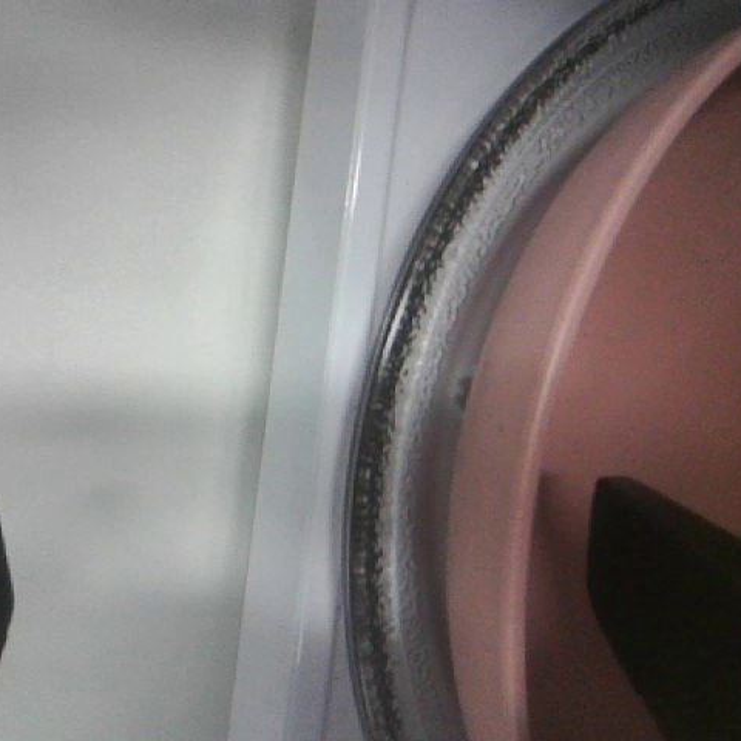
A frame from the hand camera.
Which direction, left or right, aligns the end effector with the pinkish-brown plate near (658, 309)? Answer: right
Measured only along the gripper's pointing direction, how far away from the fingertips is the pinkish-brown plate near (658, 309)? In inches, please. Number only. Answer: 1.6
